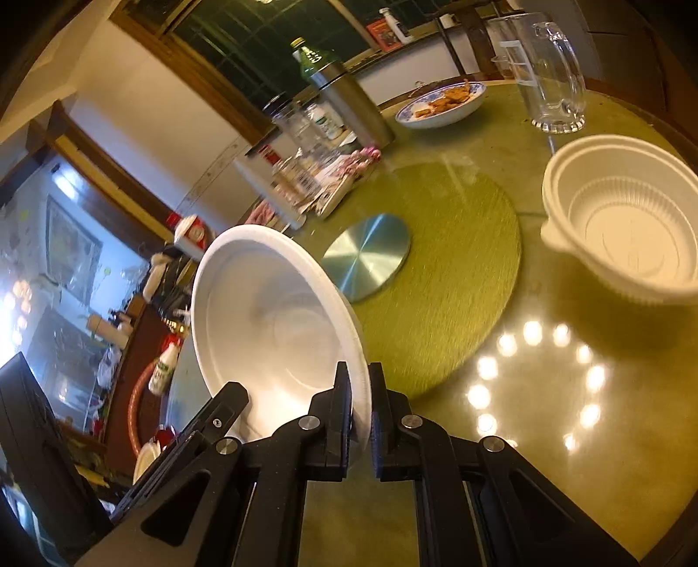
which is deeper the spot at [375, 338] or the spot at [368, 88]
spot at [368, 88]
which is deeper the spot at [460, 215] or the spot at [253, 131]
spot at [253, 131]
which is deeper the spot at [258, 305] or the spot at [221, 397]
spot at [258, 305]
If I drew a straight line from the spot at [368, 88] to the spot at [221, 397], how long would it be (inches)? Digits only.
63.8
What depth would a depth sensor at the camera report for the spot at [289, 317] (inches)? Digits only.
6.4
